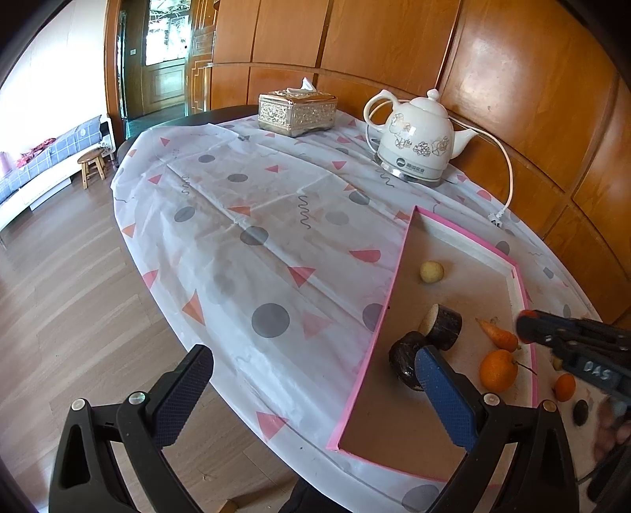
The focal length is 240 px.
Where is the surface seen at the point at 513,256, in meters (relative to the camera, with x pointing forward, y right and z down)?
(0.314, 0.346, -0.032)

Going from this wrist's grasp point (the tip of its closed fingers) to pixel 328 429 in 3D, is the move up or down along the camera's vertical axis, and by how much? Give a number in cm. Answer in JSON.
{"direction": "down", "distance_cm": 7.9}

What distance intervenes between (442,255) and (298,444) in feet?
0.88

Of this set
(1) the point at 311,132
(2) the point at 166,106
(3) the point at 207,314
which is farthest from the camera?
(2) the point at 166,106

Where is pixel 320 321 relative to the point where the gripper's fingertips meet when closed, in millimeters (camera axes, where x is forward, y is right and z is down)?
(69, 6, 4)

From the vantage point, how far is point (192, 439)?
500 mm

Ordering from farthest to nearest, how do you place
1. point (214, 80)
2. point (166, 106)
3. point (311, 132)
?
point (166, 106), point (214, 80), point (311, 132)

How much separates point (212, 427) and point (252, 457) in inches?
5.52

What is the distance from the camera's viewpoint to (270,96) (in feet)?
1.42

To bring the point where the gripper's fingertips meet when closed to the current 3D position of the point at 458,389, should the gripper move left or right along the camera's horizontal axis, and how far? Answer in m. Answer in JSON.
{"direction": "right", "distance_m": 0.053}

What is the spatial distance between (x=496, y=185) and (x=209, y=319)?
2.002 ft

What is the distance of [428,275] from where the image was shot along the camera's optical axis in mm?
234

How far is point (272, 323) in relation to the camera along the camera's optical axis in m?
0.19

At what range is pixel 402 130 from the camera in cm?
36.9

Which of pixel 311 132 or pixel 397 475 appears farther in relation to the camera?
pixel 311 132

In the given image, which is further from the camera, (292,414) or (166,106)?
(166,106)

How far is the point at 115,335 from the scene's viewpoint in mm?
625

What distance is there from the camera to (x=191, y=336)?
198 mm

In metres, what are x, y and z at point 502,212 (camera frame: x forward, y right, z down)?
(0.350, 0.361, -0.119)

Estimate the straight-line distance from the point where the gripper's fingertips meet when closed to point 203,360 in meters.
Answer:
0.06

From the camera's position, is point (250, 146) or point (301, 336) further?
point (250, 146)

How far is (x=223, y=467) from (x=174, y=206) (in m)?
0.65

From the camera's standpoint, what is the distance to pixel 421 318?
0.705 ft

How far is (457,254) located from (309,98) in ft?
1.49

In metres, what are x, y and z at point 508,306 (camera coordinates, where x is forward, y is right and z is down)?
(0.245, 0.259, 0.042)

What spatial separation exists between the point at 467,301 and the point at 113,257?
1.22m

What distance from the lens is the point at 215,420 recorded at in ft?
1.81
